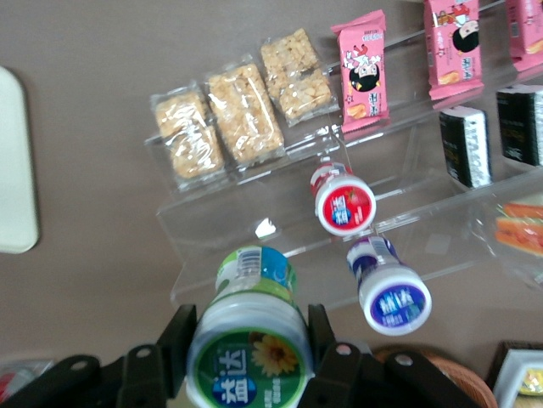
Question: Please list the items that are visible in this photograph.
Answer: Visible are clear-wrapped biscuits, pink snack packets, dark boxes with white labels, three labelled plastic containers, a clear stepped stand, an orange item in clear packaging and black gripper fingers.

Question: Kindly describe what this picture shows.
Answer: The picture shows a black gripper at a green-labelled container, with packaged snacks and small plastic containers arranged on a clear stepped stand on a grey surface.

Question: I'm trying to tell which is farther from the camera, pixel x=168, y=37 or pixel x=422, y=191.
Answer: pixel x=422, y=191

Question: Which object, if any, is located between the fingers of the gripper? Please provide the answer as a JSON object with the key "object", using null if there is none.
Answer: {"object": "white plastic container with a green label"}

